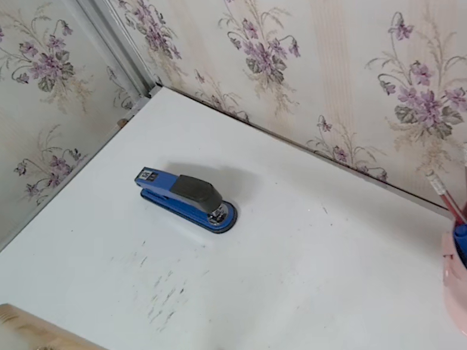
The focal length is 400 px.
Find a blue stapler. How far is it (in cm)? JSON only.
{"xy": [188, 197], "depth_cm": 48.5}
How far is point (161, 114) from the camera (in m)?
0.67
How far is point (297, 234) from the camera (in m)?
0.48
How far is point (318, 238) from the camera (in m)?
0.47
